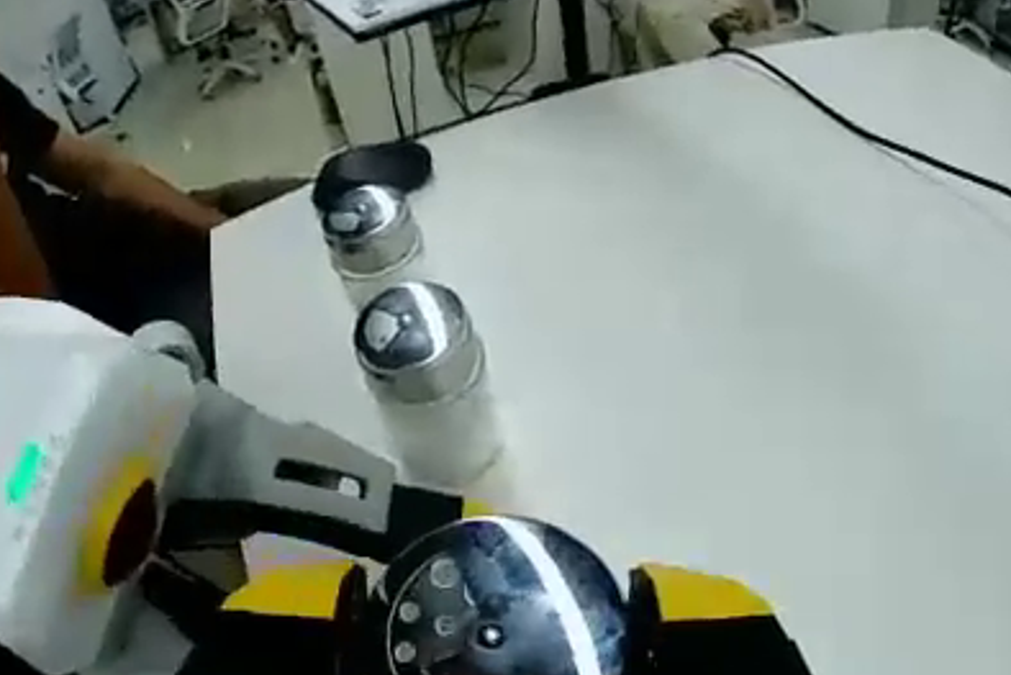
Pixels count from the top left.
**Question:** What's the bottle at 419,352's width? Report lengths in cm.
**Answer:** ~4.3 cm

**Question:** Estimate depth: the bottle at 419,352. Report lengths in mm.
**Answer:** ~188 mm

